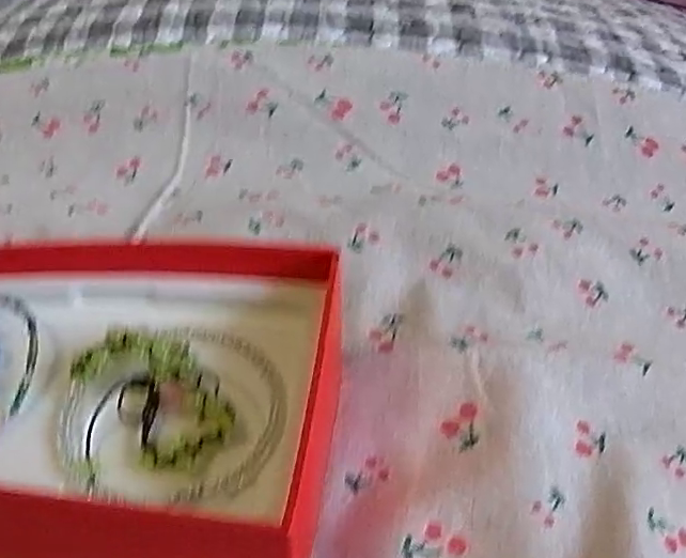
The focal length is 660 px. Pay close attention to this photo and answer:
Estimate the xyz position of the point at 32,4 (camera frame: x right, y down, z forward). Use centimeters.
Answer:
(-21.5, -23.2, 44.9)

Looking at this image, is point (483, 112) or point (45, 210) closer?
point (45, 210)

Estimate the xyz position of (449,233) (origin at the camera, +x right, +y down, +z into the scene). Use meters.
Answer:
(0.043, -0.020, 0.263)

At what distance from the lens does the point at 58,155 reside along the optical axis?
0.336 m

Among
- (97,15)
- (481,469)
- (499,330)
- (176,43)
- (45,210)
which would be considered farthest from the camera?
(97,15)

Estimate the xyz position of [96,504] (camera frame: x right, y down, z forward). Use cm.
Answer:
(-5.3, 4.8, 13.0)

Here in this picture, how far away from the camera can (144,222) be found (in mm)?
280

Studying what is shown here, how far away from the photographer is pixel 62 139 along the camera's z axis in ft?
1.116

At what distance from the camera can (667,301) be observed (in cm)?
24.9

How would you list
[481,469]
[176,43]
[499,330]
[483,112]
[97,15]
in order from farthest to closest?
[97,15] > [176,43] > [483,112] > [499,330] > [481,469]

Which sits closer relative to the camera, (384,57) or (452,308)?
(452,308)

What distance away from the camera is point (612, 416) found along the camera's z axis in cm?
21.3

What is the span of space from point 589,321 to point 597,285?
0.017 m

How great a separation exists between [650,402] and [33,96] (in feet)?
1.122

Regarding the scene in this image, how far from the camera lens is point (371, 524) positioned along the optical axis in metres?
0.185

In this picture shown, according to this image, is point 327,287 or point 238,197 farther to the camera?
point 238,197

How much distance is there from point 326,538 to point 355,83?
23.4cm

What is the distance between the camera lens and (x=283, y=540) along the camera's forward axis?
0.128 m

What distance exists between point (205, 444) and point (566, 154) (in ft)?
0.792

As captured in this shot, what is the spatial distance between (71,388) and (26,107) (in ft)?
0.779

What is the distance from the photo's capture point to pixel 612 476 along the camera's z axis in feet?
0.636

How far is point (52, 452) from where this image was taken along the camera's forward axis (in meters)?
0.164

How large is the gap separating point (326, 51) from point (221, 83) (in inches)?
2.27
